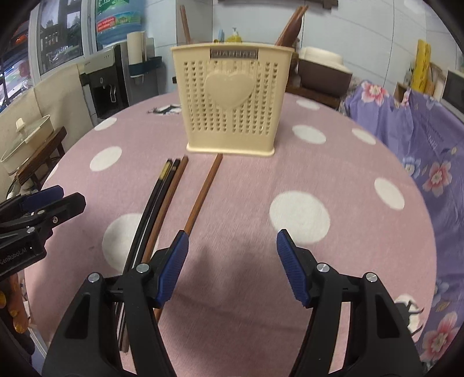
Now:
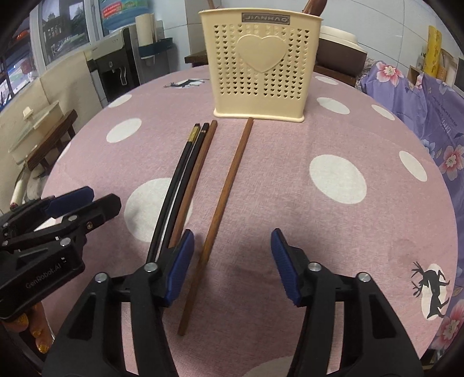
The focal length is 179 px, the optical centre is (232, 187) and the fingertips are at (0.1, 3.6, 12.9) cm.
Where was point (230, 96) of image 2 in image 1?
[201, 132]
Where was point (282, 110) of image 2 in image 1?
[251, 145]
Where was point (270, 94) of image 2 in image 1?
[238, 130]
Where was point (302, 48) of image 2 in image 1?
[270, 83]
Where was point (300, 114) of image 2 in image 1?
[270, 148]
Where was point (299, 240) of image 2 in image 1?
[250, 279]
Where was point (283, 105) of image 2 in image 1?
[252, 140]
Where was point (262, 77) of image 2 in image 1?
[230, 113]
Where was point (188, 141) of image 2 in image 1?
[158, 179]
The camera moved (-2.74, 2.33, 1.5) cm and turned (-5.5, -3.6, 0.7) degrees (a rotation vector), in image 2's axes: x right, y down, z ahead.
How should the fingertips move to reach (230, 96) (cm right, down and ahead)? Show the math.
Same point in image 1: (201, 132)
Lens distortion: too large to triangulate
Estimated depth ≈ 21.9 cm
Right of the camera ≈ -0.2 cm
Down from the camera ≈ -12.3 cm
Offset = (right, down, depth) − fingertips = (-0.2, -12.3, 21.9) − (0.1, 3.6, 12.9) = (-0.3, -15.9, 9.0) cm
Is that point where the fingertips would close? no
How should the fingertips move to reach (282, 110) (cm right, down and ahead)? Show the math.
Same point in image 1: (251, 145)
Lens distortion: too large to triangulate
Estimated depth ≈ 22.4 cm
Right of the camera ≈ 6.9 cm
Down from the camera ≈ -10.7 cm
Offset = (right, down, depth) − fingertips = (6.9, -10.7, 22.4) − (0.1, 3.6, 12.9) = (6.8, -14.3, 9.5) cm
Is that point where the fingertips would close? no
